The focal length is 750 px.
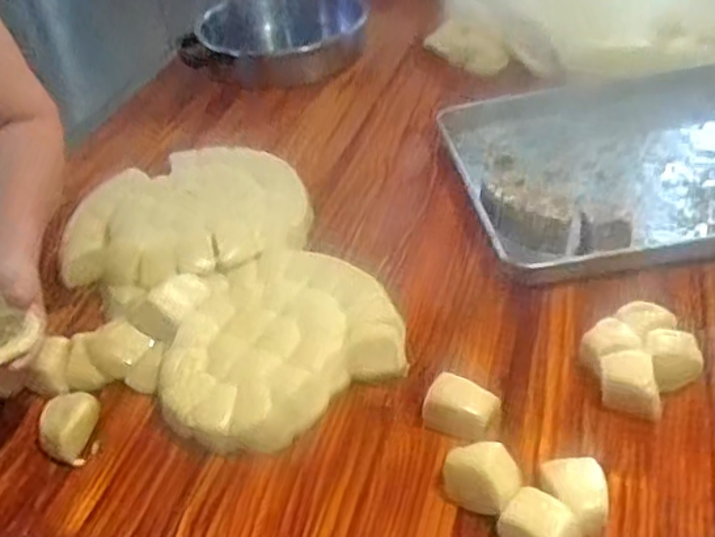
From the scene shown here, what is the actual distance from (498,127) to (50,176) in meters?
0.637

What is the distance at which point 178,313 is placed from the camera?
830 millimetres

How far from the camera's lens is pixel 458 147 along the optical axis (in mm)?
1145

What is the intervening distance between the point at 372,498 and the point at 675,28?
1039 millimetres

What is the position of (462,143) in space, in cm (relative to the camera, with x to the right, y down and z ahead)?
(16.2, -19.2, 115.0)

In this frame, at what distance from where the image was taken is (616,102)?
109.8cm

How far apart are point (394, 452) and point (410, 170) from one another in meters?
0.475

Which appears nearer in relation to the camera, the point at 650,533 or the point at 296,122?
the point at 650,533

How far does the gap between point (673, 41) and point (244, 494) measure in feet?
3.420

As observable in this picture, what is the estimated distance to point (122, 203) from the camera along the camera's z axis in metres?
1.020

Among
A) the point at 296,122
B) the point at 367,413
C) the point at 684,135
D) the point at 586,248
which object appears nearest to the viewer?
the point at 367,413

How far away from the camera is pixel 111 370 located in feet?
2.714

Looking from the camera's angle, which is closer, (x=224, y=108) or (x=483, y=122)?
(x=483, y=122)

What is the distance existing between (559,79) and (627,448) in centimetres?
87.4

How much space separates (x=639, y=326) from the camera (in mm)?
774

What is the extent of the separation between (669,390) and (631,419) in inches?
2.21

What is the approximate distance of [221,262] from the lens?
911 mm

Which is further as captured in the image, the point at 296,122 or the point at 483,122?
the point at 296,122

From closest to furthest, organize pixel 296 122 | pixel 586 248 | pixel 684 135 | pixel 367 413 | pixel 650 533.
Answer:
1. pixel 650 533
2. pixel 367 413
3. pixel 586 248
4. pixel 684 135
5. pixel 296 122

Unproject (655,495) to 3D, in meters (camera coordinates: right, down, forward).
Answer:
(0.268, 0.204, 0.672)

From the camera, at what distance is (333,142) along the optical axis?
4.220 ft

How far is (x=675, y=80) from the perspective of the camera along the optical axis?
1.183 meters

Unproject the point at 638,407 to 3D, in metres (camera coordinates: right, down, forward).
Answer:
(0.275, 0.137, 0.733)
